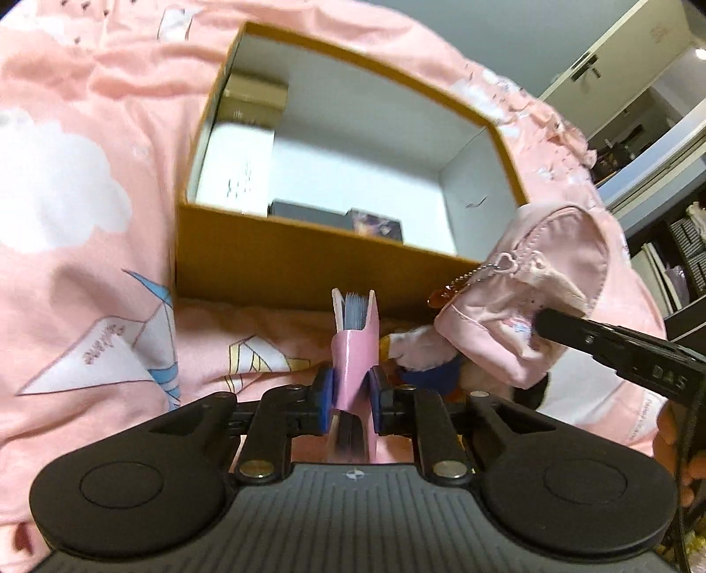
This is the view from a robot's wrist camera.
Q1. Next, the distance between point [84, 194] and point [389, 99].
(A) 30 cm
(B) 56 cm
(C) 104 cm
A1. (A)

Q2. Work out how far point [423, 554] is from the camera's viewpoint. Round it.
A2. 4 cm.

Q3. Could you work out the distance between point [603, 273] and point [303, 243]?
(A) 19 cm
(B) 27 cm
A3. (A)

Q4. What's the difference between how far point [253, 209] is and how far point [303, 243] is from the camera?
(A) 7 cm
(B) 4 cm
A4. (A)

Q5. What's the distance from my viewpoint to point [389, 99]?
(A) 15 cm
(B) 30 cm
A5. (B)

